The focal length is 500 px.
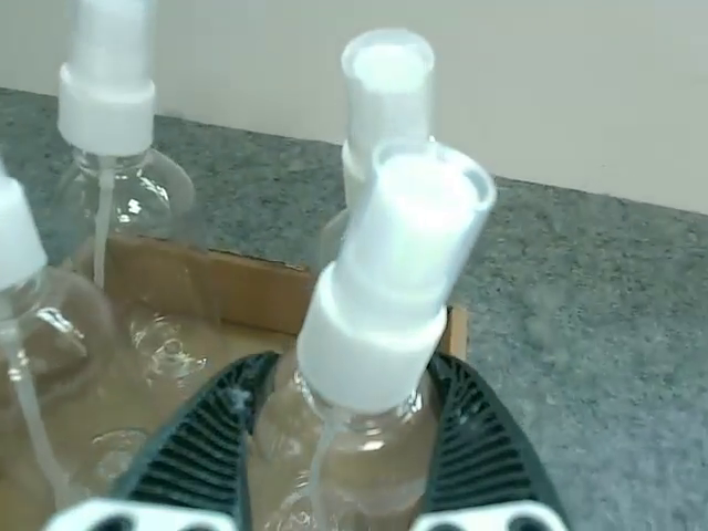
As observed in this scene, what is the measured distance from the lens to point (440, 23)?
0.916 ft

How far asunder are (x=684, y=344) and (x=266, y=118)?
0.28 metres

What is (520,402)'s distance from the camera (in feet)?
0.70

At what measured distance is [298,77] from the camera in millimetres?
314

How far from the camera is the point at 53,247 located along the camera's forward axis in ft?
0.82

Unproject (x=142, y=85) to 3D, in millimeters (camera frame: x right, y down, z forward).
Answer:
(-56, -45, 124)

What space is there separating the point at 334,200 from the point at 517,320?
0.12 meters

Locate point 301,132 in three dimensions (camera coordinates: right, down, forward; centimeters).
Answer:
(-4.5, -9.1, 33.8)

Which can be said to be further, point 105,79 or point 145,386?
point 145,386

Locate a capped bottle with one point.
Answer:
(388, 278)

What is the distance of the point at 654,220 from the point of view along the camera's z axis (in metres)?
0.31

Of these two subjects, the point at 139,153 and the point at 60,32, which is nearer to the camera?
the point at 139,153

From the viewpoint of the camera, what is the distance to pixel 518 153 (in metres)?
0.32

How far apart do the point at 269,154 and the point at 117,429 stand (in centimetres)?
19.2

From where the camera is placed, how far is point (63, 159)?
0.30 metres

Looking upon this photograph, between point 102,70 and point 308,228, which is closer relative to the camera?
point 102,70

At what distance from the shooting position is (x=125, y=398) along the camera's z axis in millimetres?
193

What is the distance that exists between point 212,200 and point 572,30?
21.9 cm
